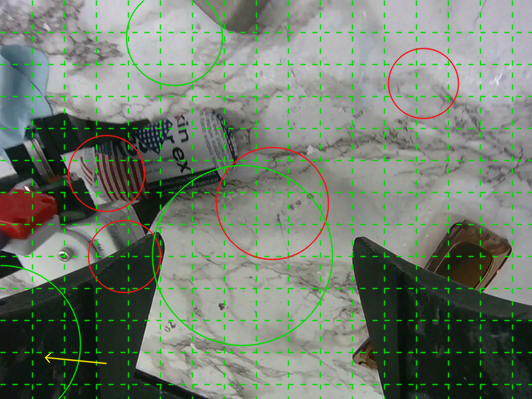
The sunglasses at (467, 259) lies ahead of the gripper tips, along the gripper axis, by 2.8 cm.
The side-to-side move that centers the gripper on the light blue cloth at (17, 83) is 25.0 cm to the left.
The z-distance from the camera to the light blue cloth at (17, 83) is 33.0 cm.
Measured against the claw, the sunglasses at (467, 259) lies right.
